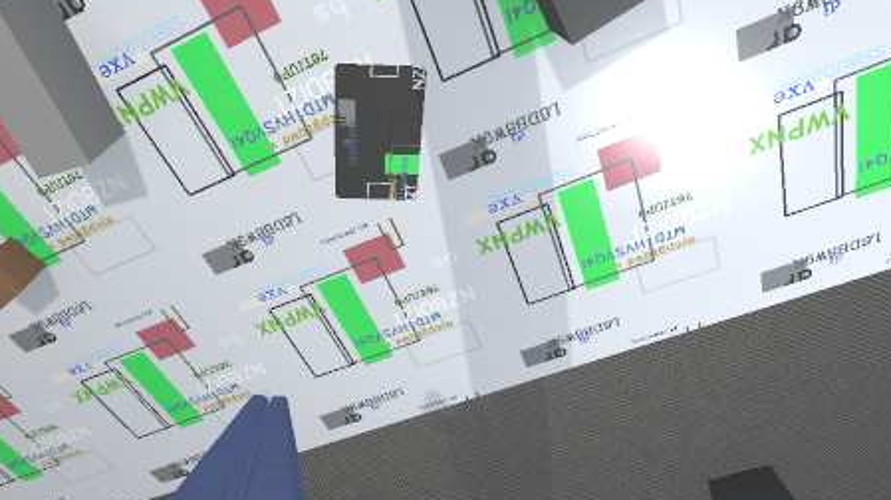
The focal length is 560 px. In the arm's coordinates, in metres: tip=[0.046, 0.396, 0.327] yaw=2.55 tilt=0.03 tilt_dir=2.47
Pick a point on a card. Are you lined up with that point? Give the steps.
Card: at (378, 129)
Where the gripper would land: (339, 95)
Offset right in the picture ≈ 0.024 m
Offset up in the picture ≈ -0.021 m
Picture right, in the arm's axes = (cos(yaw), sin(yaw)) = (cos(2.55), sin(2.55)) = (-0.830, 0.558)
Picture up, in the arm's axes = (-sin(yaw), cos(yaw)) = (-0.558, -0.830)
Move = offset right × picture right + offset up × picture up = 0.024 × (-0.830, 0.558) + (-0.021) × (-0.558, -0.830) = (-0.008, 0.031) m
New position = tip + move = (0.046, 0.396) + (-0.008, 0.031) = (0.038, 0.427) m
Length of the move = √((-0.008)² + 0.031²) = 0.032 m
Lined up (within 0.02 m)? 0.032 ≥ 0.02, so no
